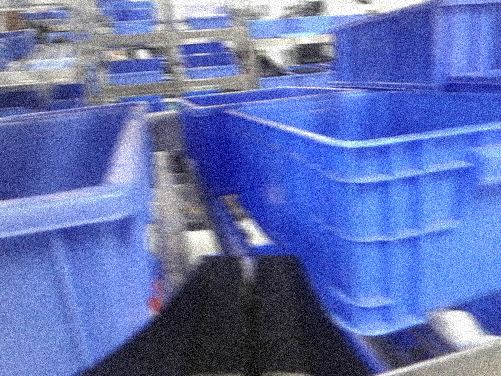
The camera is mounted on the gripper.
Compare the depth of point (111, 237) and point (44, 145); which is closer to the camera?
point (111, 237)
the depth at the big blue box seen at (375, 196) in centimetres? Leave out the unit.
29.5
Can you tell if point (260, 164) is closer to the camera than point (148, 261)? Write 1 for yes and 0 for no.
0
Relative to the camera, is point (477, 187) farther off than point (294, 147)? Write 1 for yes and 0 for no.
0
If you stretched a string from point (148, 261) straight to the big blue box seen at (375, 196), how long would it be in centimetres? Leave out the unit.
17.5
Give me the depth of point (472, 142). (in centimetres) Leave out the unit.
30.3
